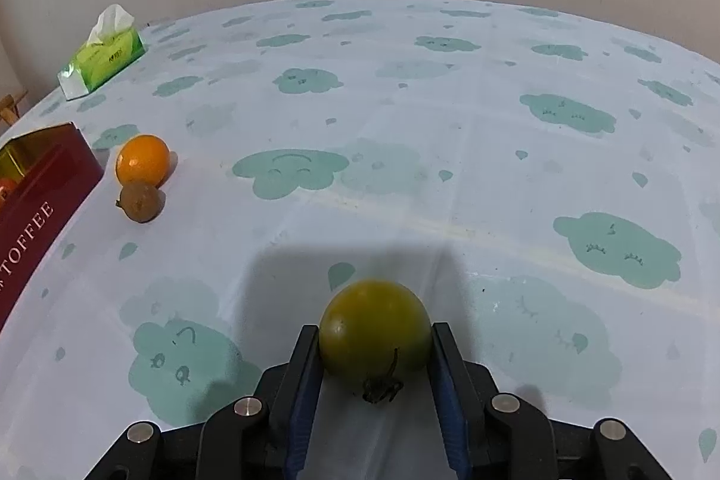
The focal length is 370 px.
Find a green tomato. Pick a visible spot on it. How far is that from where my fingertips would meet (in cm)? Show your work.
Where the fingertips would meet: pixel (378, 345), depth ≈ 12.9 cm
Green tomato: pixel (374, 326), depth ≈ 10.0 cm
Forward = object depth - fingertip depth = 10.0 - 12.9 = -2.9 cm
Right of the fingertips ≈ -0.1 cm
Down from the fingertips ≈ -1.4 cm
Total distance = √(forward² + right² + down²) = √((-2.9)² + (-0.1)² + (-1.4)²) = 3.2 cm
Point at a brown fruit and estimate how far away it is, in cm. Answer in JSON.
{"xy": [142, 202], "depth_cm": 17.3}
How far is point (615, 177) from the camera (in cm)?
17.6
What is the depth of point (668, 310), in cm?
12.1
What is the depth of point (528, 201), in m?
0.168
